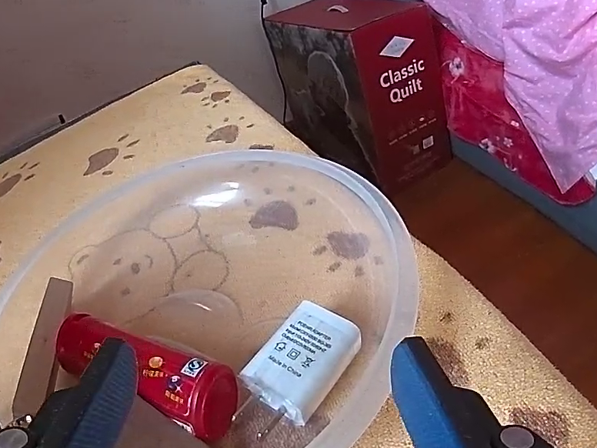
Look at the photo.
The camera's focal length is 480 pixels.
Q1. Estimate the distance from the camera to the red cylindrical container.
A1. 16.4 cm

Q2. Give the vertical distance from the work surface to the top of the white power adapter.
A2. 2.4 cm

